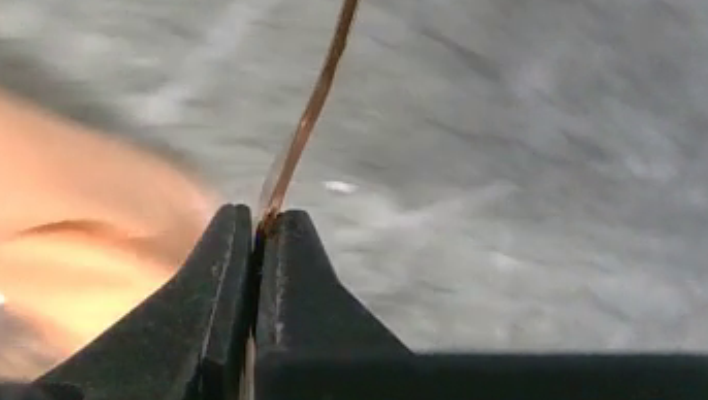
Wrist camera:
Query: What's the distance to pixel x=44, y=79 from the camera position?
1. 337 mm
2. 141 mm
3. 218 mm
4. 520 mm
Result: 3
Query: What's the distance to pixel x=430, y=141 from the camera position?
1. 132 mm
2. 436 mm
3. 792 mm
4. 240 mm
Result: 4
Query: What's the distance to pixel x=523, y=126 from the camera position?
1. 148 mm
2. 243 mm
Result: 2
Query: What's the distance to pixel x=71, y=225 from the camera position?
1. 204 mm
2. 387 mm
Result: 1
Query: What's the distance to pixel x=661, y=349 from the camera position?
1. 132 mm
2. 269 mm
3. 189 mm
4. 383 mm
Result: 2
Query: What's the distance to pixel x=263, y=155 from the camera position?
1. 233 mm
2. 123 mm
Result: 1
